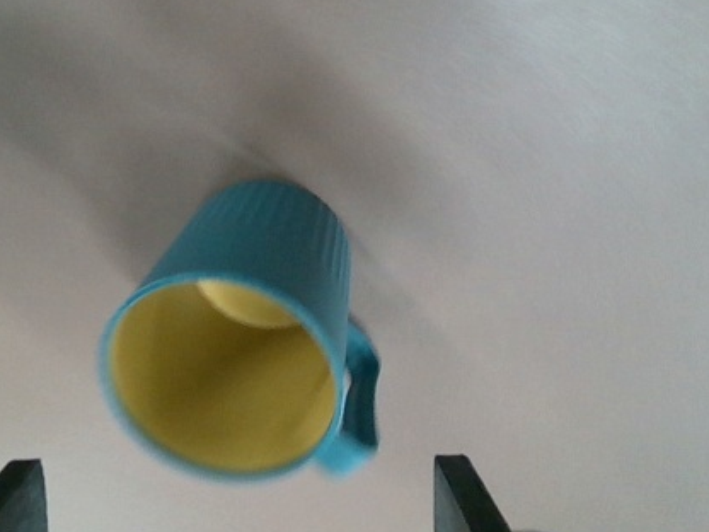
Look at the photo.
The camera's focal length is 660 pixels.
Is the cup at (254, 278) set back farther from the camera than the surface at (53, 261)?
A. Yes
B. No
B
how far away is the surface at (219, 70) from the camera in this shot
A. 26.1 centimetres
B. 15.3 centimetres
A
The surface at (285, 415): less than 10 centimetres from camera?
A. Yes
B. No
B
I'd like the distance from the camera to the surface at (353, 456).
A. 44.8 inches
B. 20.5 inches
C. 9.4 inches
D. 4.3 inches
C
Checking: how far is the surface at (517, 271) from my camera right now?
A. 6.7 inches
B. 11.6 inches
B
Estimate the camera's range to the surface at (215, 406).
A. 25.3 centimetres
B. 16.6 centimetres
A
